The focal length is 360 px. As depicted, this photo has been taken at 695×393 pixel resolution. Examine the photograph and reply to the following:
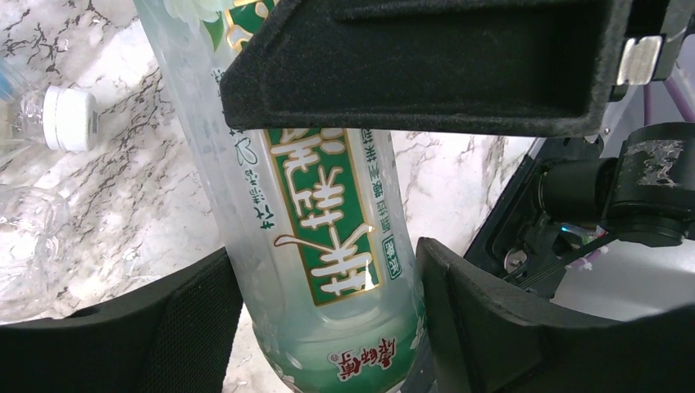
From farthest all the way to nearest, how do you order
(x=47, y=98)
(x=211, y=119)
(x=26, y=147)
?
(x=26, y=147)
(x=47, y=98)
(x=211, y=119)

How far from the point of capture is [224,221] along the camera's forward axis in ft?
0.35

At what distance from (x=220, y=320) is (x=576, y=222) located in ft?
1.12

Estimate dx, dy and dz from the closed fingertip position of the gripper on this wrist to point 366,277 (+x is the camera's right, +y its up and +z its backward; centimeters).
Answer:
(1.2, -0.3, 4.8)

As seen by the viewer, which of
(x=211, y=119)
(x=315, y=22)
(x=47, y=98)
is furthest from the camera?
(x=47, y=98)

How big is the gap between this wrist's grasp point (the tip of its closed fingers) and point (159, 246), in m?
0.13

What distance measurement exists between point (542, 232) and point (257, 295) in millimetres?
331

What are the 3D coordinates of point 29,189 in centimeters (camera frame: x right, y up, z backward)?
(-17.5, 0.6, -19.2)

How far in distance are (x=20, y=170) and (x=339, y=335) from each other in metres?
0.20

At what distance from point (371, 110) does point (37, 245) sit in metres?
0.22

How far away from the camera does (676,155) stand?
248 millimetres

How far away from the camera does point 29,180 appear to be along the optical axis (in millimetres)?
192

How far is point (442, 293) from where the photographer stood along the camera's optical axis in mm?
111

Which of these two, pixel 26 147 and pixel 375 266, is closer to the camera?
pixel 375 266

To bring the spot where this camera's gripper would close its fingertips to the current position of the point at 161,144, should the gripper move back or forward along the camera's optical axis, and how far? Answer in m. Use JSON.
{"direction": "forward", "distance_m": 0.070}

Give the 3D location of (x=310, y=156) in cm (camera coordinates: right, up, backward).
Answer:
(-1.0, 1.1, -9.2)

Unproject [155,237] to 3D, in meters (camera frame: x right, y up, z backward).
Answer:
(-0.121, -0.022, -0.219)

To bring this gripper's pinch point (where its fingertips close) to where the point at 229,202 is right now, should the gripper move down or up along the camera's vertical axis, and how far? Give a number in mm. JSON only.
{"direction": "up", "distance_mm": 18}

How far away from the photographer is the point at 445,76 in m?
0.07

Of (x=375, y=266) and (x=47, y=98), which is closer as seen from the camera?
(x=375, y=266)

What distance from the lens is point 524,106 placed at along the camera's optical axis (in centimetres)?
7.1

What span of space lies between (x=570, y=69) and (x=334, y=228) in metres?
0.06

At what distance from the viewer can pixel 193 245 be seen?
9.00 inches

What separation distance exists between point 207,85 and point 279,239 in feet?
0.15

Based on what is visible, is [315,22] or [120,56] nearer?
[315,22]

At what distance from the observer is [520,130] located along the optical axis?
0.221ft

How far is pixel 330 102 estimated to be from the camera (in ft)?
0.26
